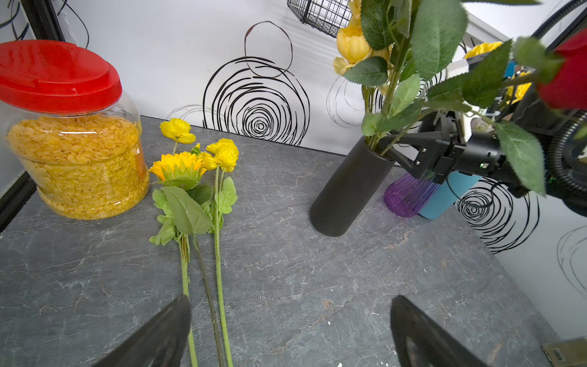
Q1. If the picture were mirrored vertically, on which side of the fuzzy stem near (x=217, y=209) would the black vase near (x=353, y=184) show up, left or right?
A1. right

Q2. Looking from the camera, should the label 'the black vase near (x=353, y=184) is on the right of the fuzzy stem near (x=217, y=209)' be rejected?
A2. no

